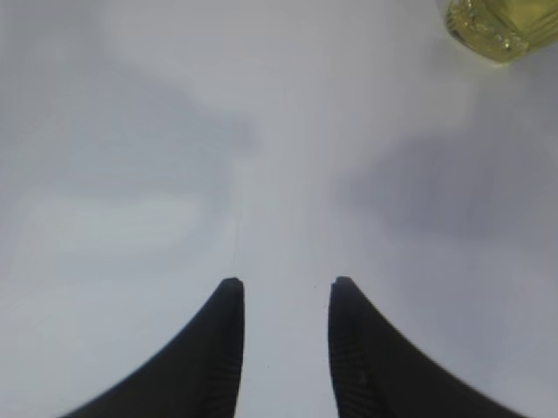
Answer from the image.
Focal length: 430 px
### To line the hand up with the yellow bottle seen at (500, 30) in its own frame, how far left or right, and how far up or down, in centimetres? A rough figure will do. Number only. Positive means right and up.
[14, 7]

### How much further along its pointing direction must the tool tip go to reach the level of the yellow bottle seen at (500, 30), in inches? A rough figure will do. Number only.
7

